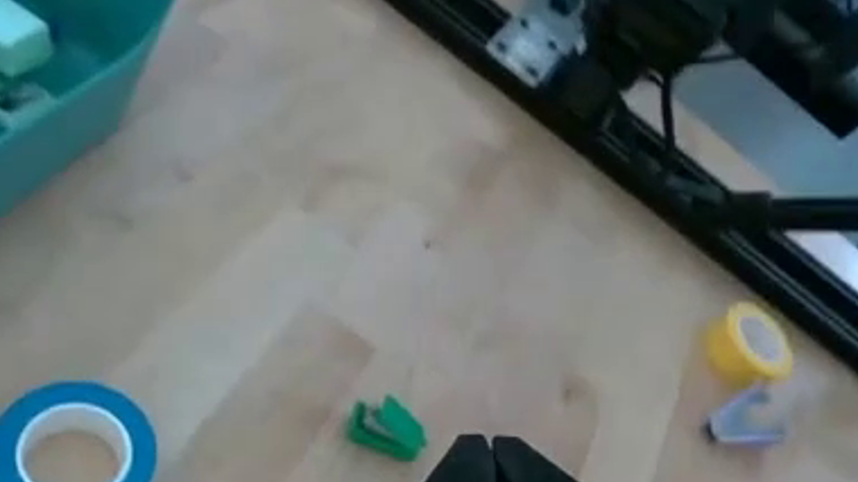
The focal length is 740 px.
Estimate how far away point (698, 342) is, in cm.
54.5
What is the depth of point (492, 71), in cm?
59.0
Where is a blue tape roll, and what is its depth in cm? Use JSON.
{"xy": [66, 406], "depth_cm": 29.8}
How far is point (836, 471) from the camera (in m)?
0.543
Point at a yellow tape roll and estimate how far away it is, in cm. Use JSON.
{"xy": [745, 345], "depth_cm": 52.9}
